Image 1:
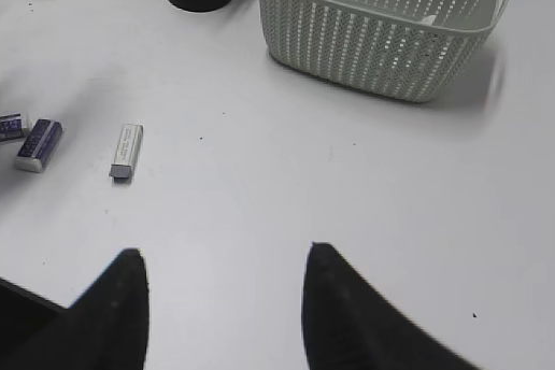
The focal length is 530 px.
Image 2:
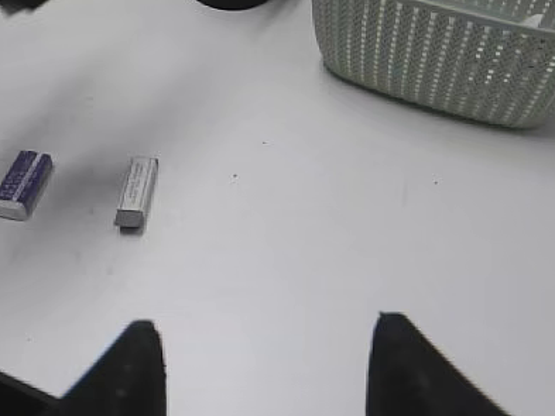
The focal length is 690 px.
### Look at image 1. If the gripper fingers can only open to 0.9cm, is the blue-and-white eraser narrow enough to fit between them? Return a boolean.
false

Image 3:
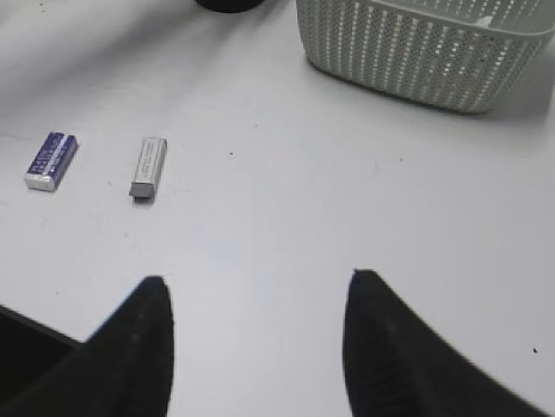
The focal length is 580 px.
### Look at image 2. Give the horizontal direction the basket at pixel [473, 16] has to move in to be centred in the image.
left

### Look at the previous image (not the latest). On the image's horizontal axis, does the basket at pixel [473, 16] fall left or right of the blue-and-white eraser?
right

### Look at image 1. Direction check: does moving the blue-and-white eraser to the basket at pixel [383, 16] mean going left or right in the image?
right

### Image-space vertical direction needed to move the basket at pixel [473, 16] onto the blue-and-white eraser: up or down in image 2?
down

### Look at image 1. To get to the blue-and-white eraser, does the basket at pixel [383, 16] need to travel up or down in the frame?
down

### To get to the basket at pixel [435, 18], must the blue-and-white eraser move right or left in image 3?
right

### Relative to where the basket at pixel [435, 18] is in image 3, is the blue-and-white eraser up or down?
down

